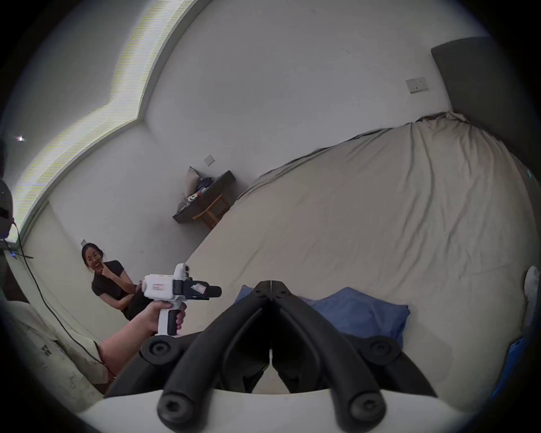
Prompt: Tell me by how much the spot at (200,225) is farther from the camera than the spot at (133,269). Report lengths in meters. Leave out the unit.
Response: 0.83

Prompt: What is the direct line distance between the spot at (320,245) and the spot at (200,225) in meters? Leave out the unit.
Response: 2.29

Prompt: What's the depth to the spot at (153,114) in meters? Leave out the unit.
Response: 1.57

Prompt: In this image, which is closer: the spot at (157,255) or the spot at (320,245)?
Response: spot at (320,245)

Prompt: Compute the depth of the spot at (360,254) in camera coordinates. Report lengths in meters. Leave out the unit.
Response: 0.37

